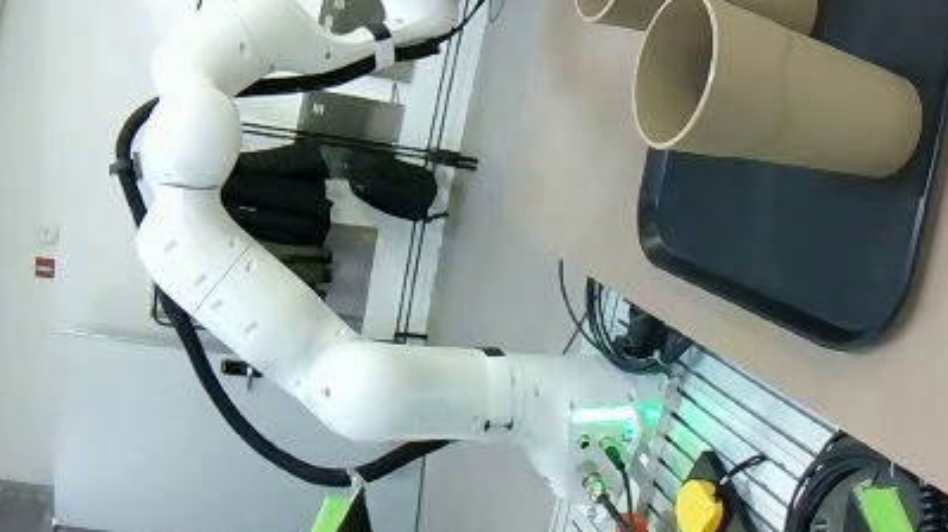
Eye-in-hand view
Is the width of the tan tumbler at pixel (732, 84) under 30 millimeters? Answer: no
To bring the tan tumbler over to the black tray at pixel (811, 250), does the robot need to move it down or up in the image? Answer: down
which way must the black tray at pixel (811, 250) travel sideways to end up centred in the photo? Answer: left
